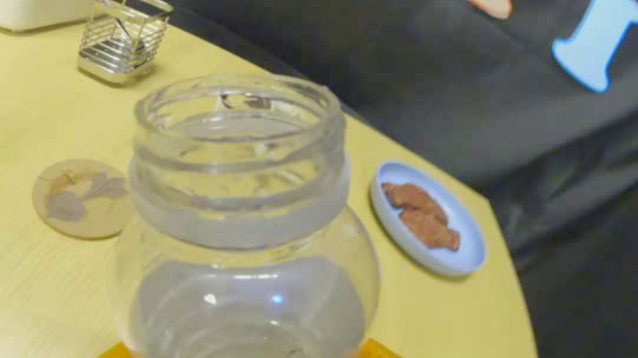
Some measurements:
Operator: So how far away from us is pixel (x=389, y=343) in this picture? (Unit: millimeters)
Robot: 315
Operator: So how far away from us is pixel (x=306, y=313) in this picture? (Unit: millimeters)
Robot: 78
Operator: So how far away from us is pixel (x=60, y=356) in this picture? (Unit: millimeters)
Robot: 170
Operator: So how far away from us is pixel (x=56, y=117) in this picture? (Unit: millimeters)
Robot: 309
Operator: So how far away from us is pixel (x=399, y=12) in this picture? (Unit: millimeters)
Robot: 676
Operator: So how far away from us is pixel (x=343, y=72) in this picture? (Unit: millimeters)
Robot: 764
